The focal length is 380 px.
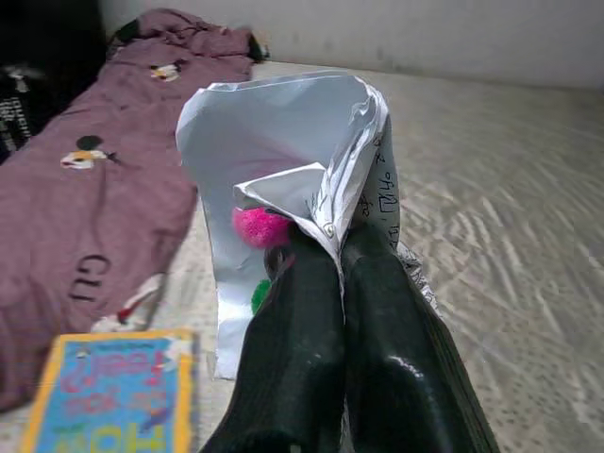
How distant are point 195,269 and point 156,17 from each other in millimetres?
1023

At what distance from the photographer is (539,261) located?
0.672 metres

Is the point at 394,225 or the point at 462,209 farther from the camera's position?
the point at 462,209

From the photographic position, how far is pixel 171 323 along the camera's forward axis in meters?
0.524

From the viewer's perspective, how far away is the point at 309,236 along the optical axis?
0.084 m

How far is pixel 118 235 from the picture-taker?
605mm

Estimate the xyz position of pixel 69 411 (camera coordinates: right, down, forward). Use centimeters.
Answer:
(-24.5, 19.8, 41.1)

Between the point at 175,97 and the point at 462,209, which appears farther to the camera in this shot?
the point at 175,97

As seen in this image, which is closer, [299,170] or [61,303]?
[299,170]

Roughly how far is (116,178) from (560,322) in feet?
2.578

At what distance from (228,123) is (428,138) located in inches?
38.40

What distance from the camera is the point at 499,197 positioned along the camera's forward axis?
81.4 cm

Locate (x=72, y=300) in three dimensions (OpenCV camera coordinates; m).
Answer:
(-0.300, 0.099, 0.507)

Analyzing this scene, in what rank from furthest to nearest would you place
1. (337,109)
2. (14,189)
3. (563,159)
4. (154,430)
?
(563,159) → (14,189) → (154,430) → (337,109)

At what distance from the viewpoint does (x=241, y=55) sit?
4.028ft

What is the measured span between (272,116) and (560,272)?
2.383 feet

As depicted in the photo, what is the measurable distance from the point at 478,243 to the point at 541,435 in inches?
13.02

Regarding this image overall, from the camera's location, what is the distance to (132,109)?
0.930m

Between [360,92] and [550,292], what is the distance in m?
0.674

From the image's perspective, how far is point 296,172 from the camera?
9.7 cm

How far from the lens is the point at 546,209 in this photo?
79.6cm

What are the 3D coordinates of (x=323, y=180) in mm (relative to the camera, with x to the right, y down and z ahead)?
(6, -11, 94)

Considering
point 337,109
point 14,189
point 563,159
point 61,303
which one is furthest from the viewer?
point 563,159
